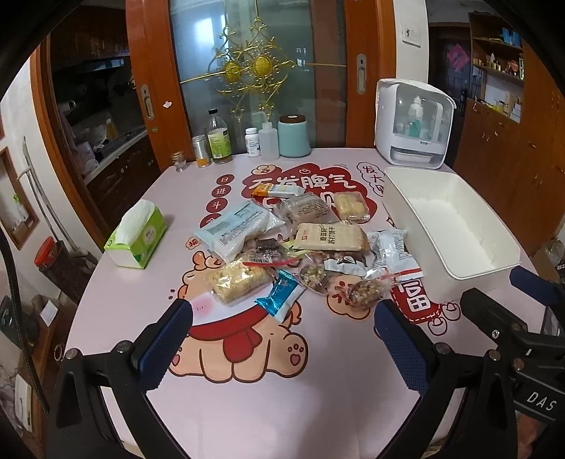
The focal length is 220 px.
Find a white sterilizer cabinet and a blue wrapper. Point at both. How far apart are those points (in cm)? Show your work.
White sterilizer cabinet: pixel (413, 124), depth ≈ 54.5 cm
Blue wrapper: pixel (281, 294), depth ≈ 31.0 cm
Offset across the image ≈ 63.6 cm
Depth offset = 54.5 − 31.0 = 23.5 cm
Total distance = √(offset across the image² + depth offset²) = √(63.6² + 23.5²) = 67.8 cm
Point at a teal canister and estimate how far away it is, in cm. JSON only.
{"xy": [294, 136], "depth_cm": 64.8}
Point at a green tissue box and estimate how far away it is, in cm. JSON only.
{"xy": [136, 235], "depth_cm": 36.4}
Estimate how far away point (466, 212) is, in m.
0.404
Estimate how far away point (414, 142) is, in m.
0.554
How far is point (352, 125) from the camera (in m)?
0.723
